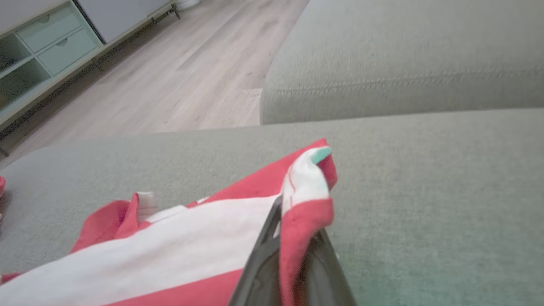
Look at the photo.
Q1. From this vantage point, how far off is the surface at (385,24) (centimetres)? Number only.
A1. 41.3

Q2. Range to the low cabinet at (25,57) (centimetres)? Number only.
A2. 167.7

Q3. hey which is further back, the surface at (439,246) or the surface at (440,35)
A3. surface at (440,35)

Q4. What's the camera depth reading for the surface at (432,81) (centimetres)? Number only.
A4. 33.8

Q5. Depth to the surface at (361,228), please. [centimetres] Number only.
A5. 15.6

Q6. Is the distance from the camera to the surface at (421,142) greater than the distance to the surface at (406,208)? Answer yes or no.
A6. Yes.

